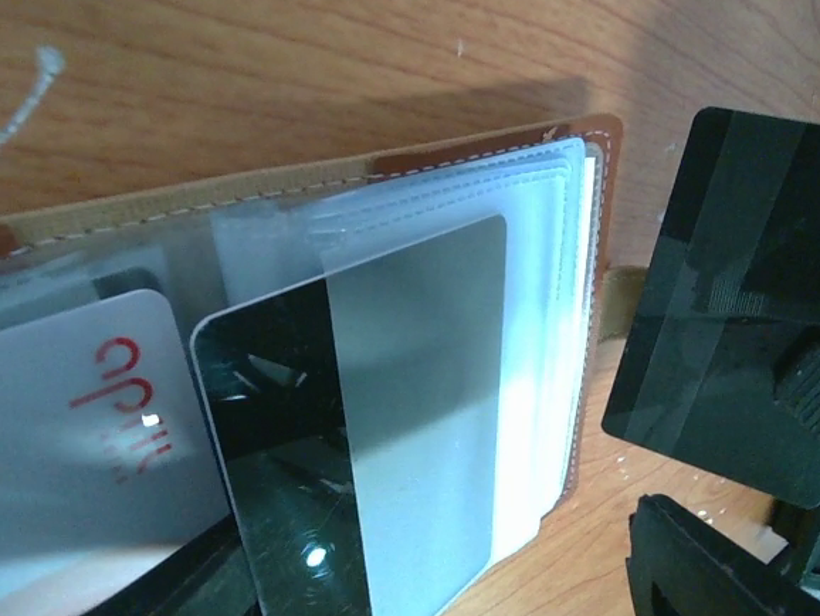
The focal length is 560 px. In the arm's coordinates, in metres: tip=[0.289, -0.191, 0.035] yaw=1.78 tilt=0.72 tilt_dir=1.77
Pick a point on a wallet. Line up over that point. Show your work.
Wallet: at (322, 359)
Spot straight below the gripper: (422, 500)
Offset right in the image ≈ -0.018 m
Offset up in the image ≈ 0.036 m
Image right, in the arm's axes = (cos(yaw), sin(yaw)) = (cos(1.78), sin(1.78)) = (-0.208, 0.978)
Image up, in the arm's axes = (-sin(yaw), cos(yaw)) = (-0.978, -0.208)
Move = offset right × image right + offset up × image up = -0.018 × (-0.208, 0.978) + 0.036 × (-0.978, -0.208) = (-0.031, -0.025) m
Target = tip + move = (0.289, -0.191) + (-0.031, -0.025) = (0.258, -0.216) m
Length of the move = √((-0.031)² + (-0.025)²) = 0.040 m
Lined up before moving (within 0.02 m)? 0.040 ≥ 0.02, so no
